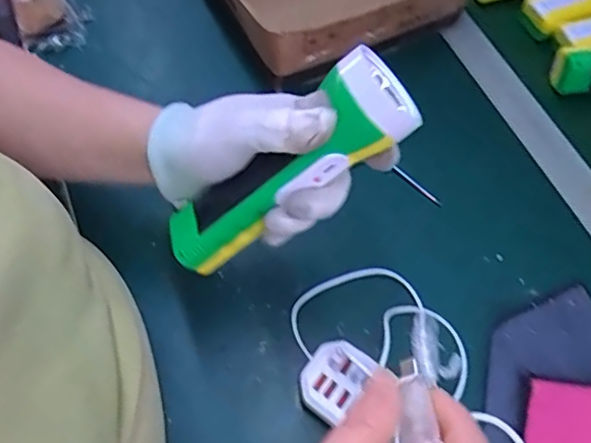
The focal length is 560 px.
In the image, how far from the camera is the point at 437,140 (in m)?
0.523

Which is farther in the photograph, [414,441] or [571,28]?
[571,28]

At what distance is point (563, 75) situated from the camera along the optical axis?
1.788ft

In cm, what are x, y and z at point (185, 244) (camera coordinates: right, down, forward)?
(-6.8, 1.4, 34.6)

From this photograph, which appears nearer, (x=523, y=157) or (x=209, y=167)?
(x=209, y=167)

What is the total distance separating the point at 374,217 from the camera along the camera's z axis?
0.480 metres

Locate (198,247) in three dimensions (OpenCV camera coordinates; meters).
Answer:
(-0.059, 0.016, 0.341)

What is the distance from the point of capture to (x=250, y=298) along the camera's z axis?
0.444 metres

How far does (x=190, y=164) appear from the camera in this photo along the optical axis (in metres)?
0.329

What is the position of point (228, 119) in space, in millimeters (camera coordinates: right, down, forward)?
(-37, -56, 307)

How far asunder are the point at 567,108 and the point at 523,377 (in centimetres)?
27.6

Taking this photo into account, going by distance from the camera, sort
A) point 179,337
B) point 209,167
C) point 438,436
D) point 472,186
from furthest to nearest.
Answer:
1. point 472,186
2. point 179,337
3. point 209,167
4. point 438,436

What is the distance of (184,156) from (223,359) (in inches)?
6.87

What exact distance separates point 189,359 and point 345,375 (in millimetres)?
122

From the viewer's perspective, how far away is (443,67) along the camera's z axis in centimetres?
56.4

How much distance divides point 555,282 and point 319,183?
25.0 centimetres

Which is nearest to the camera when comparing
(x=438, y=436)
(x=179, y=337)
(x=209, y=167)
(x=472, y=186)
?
(x=438, y=436)

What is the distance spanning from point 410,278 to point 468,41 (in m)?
0.278

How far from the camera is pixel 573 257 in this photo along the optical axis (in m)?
0.463

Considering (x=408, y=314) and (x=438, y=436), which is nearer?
(x=438, y=436)

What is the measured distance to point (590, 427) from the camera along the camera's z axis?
1.258 feet

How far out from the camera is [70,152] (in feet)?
1.242

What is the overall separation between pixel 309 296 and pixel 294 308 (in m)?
0.016
